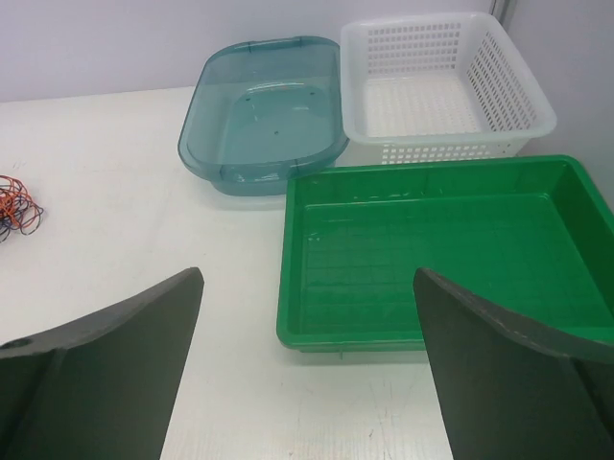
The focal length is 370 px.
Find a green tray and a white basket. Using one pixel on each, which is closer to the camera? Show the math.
Green tray: pixel (516, 229), depth: about 51.6 cm
White basket: pixel (437, 86), depth: about 72.6 cm
Depths: 51.6 < 72.6
Answer: green tray
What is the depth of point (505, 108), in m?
0.596
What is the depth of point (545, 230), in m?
0.513
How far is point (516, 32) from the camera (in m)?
0.680
